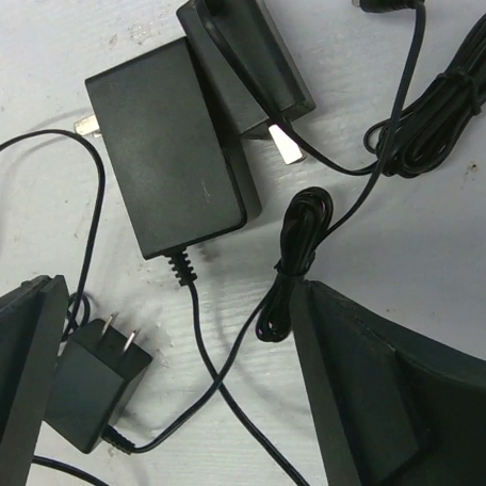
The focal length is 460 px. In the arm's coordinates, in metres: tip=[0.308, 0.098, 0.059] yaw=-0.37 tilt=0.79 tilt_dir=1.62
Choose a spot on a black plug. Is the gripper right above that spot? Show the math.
Black plug: pixel (103, 362)
Going straight down, the gripper lands at: (226, 252)
Error right in the picture ≈ -0.048 m
Error up in the picture ≈ -0.049 m
Picture right, in the arm's axes = (cos(yaw), sin(yaw)) = (cos(-0.37), sin(-0.37)) = (0.932, -0.362)
Picture up, in the arm's axes = (-sin(yaw), cos(yaw)) = (0.362, 0.932)
Move = error right * picture right + error up * picture up = -0.048 * (0.932, -0.362) + (-0.049) * (0.362, 0.932) = (-0.062, -0.028) m
New position = tip + move = (0.308, 0.098) + (-0.062, -0.028) = (0.246, 0.070) m
Distance to move = sqrt((-0.062)^2 + (-0.028)^2) = 0.068 m
Lined up (within 0.02 m)? 0.068 >= 0.02, so no
